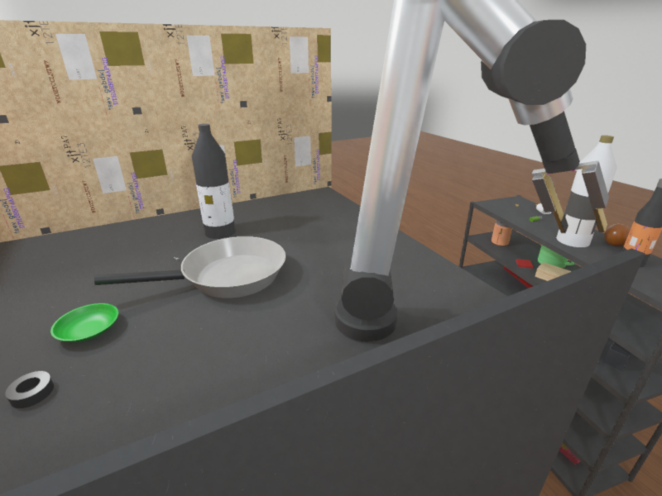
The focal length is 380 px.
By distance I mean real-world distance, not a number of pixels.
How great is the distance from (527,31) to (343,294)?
45.4 cm

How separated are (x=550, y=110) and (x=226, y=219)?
83.2 cm

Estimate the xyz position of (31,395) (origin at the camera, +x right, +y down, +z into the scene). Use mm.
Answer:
(-454, 224, 572)

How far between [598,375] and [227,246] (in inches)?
42.41

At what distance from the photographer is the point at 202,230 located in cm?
114.1

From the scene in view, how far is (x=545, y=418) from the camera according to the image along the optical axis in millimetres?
690

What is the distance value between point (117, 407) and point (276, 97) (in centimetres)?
103.0

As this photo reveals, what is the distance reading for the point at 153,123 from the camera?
1.129m

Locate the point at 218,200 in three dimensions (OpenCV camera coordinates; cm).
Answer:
(-30.9, -13.1, 103.9)

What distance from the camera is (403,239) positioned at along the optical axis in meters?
1.084

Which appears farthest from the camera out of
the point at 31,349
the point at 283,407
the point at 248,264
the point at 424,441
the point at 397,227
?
the point at 248,264

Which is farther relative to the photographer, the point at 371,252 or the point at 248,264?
the point at 248,264

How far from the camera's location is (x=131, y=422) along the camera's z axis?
0.551 m

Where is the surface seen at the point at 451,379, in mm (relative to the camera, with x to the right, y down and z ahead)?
(149, 162, 467)

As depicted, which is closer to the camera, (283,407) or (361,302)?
(283,407)

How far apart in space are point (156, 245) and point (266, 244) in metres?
0.327

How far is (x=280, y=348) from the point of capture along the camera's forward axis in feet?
2.257

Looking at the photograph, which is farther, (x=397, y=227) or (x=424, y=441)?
(x=397, y=227)

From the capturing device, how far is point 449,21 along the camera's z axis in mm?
488

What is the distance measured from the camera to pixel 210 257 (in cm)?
96.0

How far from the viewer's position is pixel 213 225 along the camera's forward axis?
3.505 feet

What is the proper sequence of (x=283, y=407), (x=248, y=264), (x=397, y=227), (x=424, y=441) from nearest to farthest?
1. (x=283, y=407)
2. (x=424, y=441)
3. (x=397, y=227)
4. (x=248, y=264)

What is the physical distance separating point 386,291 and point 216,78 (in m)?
0.899
